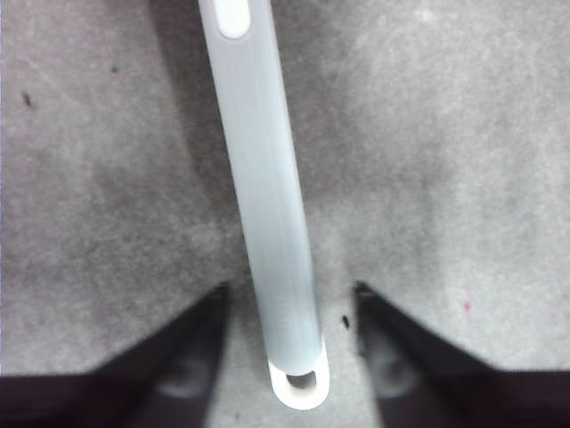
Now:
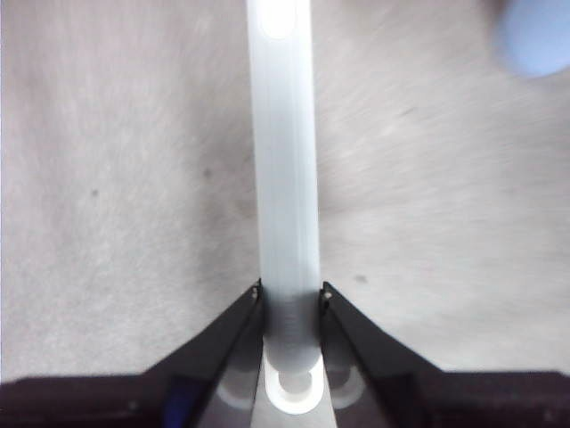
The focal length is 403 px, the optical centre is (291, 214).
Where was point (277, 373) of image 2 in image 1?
moved
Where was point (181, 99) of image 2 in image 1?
out of view
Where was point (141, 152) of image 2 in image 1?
out of view
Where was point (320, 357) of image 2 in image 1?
moved
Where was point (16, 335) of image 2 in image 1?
out of view
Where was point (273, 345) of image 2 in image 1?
moved
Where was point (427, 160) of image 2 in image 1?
[499, 88]
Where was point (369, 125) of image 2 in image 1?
[387, 0]
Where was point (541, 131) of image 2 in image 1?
out of view
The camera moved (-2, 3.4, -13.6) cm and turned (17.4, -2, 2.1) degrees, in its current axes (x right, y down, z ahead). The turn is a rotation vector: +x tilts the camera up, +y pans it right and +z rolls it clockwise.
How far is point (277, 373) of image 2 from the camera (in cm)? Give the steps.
Same point in image 1: it moved, so can't triangulate
Estimated depth ≈ 12.7 cm
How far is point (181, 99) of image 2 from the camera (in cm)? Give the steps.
Same point in image 1: out of view, so can't triangulate
Estimated depth ≈ 27.9 cm
